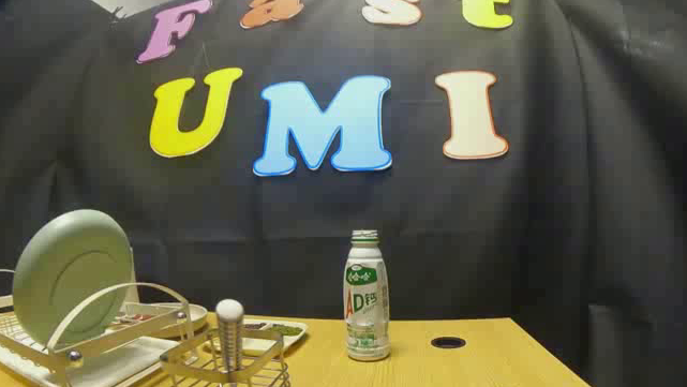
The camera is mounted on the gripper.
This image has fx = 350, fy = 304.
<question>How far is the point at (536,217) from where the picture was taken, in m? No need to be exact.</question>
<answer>0.74</answer>
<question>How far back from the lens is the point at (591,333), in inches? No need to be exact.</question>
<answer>23</answer>
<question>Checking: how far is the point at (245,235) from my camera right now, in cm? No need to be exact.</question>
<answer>85</answer>
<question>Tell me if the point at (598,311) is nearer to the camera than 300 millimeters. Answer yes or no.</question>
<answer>no</answer>
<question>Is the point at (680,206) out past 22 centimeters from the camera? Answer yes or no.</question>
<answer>yes</answer>
